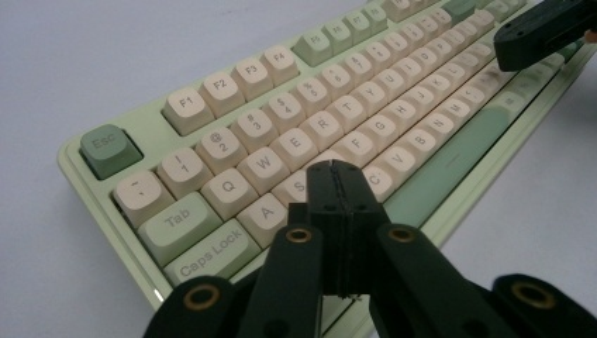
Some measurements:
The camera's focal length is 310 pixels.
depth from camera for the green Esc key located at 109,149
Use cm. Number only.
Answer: 12.4
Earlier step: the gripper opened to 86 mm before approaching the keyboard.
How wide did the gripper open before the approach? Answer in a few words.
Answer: 86 mm
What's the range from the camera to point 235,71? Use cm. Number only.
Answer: 15.6
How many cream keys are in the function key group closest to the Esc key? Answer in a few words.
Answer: Four keys
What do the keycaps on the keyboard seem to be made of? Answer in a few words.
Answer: Plastic
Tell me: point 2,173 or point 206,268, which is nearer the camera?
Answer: point 206,268
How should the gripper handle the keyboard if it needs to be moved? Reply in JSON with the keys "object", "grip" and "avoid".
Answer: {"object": "keyboard", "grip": "hold the outer edge of the case gently and slide it slowly", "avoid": "pressing on or pulling at the keys"}
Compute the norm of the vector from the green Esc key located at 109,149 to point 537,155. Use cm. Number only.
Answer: 24.7
